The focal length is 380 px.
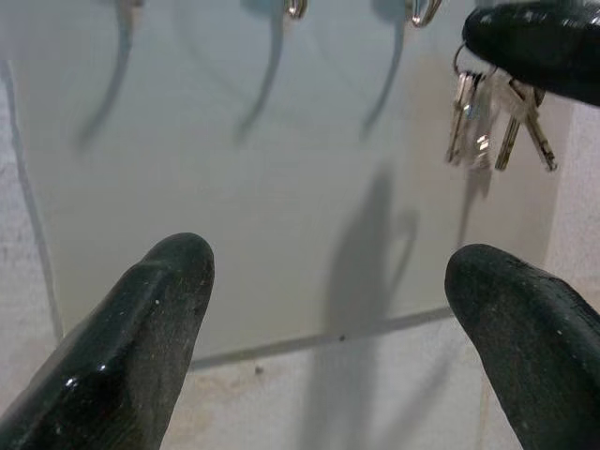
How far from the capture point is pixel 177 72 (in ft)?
0.518

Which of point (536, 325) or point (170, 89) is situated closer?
point (536, 325)

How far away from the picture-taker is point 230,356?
0.207m

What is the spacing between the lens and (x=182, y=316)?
78 mm

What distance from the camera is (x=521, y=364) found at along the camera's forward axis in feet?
0.237

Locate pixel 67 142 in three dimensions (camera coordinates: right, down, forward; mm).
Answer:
(-95, -32, 152)

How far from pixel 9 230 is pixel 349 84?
16.0 cm

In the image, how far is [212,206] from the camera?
0.178 m

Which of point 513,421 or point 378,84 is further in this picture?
point 378,84

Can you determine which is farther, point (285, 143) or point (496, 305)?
point (285, 143)

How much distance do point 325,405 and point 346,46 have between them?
20.8 cm

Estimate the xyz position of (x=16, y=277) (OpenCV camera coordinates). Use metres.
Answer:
(-0.121, 0.023, 0.161)

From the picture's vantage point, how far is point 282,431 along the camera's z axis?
235 mm

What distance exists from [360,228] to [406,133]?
5.5cm

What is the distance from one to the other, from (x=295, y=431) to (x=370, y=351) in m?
0.069

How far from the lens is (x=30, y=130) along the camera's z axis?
0.483 feet

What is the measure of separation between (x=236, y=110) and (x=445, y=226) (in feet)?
0.452

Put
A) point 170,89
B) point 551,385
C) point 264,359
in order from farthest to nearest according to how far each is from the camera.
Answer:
point 264,359 → point 170,89 → point 551,385

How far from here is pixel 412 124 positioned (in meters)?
0.199

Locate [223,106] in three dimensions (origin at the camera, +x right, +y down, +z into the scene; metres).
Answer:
(-0.035, -0.051, 0.168)

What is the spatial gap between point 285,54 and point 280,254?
95 mm

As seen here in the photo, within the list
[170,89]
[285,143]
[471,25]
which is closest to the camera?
[471,25]

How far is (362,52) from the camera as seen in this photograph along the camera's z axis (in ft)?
0.593
